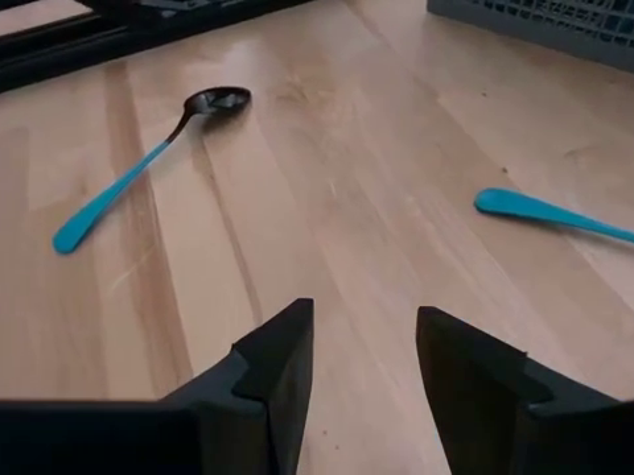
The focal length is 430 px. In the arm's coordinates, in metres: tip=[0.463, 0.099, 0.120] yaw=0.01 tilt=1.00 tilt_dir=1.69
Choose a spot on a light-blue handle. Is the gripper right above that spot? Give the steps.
Light-blue handle: at (498, 202)
Where the gripper would land: (392, 427)
Gap right in the picture ≈ 0.078 m
Gap up in the picture ≈ 0.134 m
Picture right, in the arm's axes = (cos(yaw), sin(yaw)) = (cos(0.01), sin(0.01)) = (1.000, 0.010)
Picture up, in the arm's axes = (-sin(yaw), cos(yaw)) = (-0.010, 1.000)
Move = gap right × picture right + gap up × picture up = 0.078 × (1.000, 0.010) + 0.134 × (-0.010, 1.000) = (0.077, 0.135) m
Target = tip + move = (0.463, 0.099) + (0.077, 0.135) = (0.540, 0.234) m
Distance to move = √(0.077² + 0.135²) = 0.155 m
Lined up (within 0.02 m)? 0.155 ≥ 0.02, so no
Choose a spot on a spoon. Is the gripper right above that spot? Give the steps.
Spoon: at (218, 103)
Where the gripper would land: (392, 427)
Gap right in the picture ≈ -0.122 m
Gap up in the picture ≈ 0.249 m
Picture right, in the arm's axes = (cos(yaw), sin(yaw)) = (cos(0.01), sin(0.01)) = (1.000, 0.010)
Picture up, in the arm's axes = (-sin(yaw), cos(yaw)) = (-0.010, 1.000)
Move = gap right × picture right + gap up × picture up = -0.122 × (1.000, 0.010) + 0.249 × (-0.010, 1.000) = (-0.124, 0.248) m
Target = tip + move = (0.463, 0.099) + (-0.124, 0.248) = (0.339, 0.347) m
Distance to move = √((-0.124)² + 0.248²) = 0.277 m
Lined up (within 0.02 m)? 0.277 ≥ 0.02, so no
